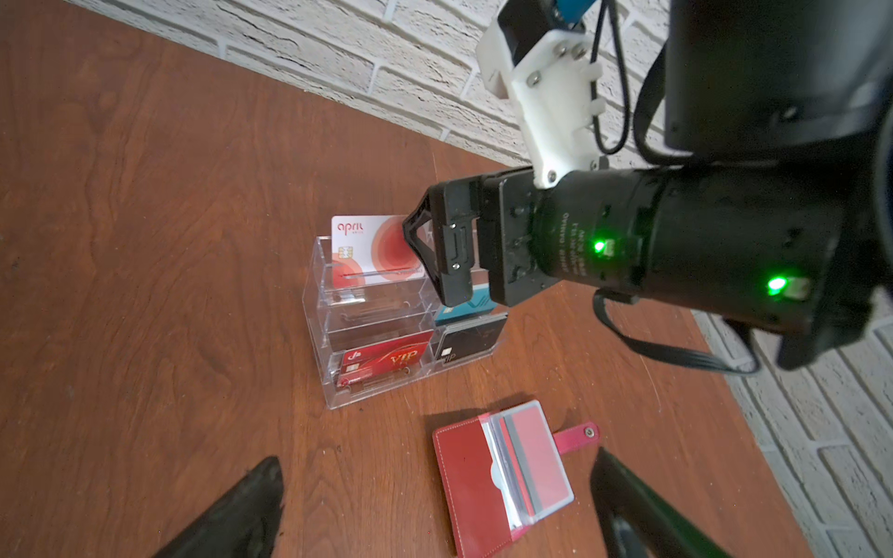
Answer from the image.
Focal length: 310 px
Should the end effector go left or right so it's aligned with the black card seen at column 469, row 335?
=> right
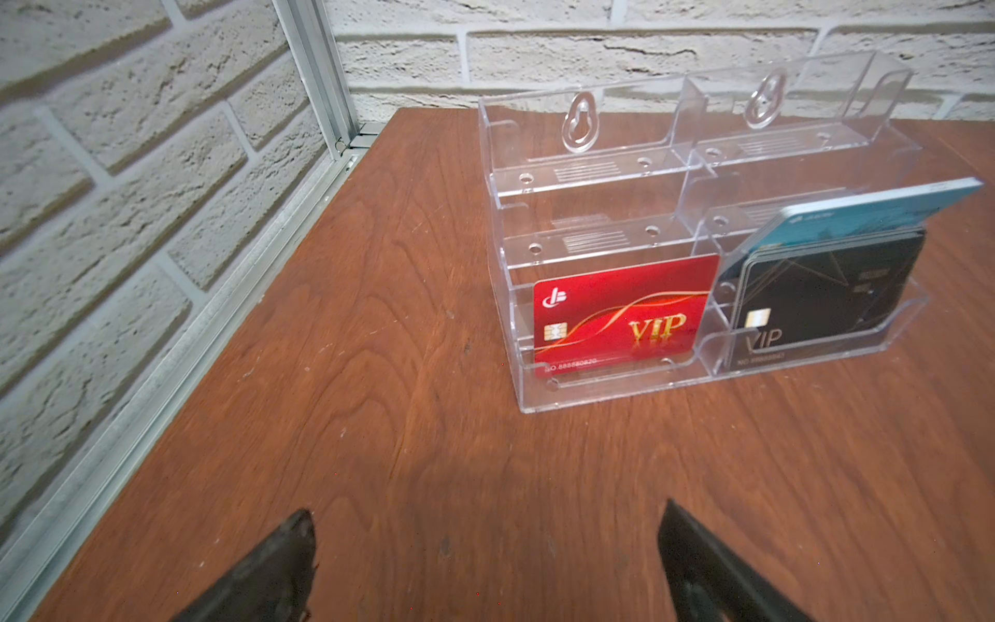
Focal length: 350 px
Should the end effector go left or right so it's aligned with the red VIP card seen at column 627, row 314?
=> right
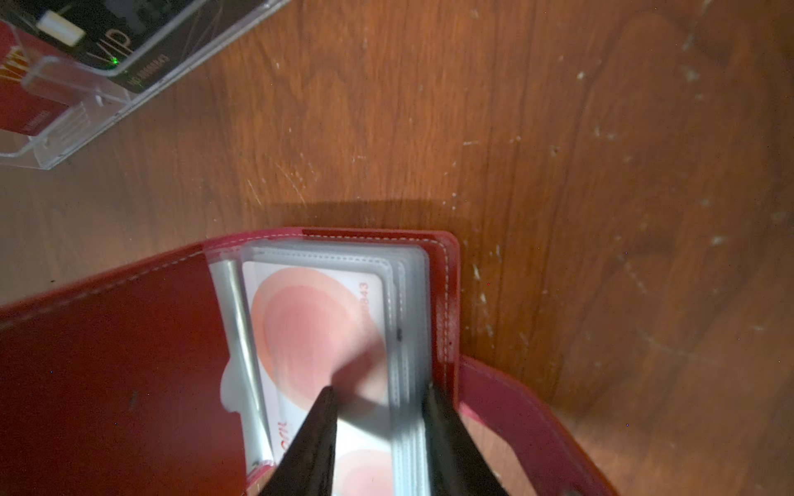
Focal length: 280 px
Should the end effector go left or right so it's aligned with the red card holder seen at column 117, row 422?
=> left
